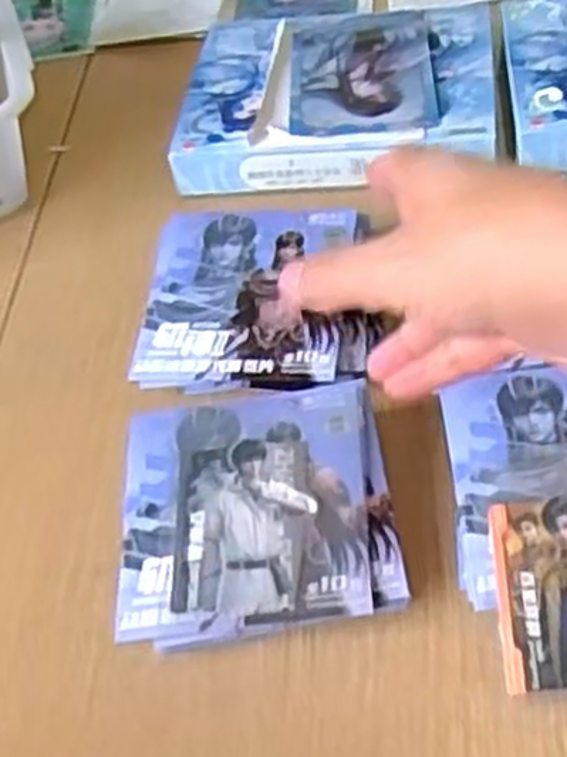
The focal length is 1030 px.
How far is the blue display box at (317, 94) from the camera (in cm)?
81.1
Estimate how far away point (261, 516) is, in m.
0.531
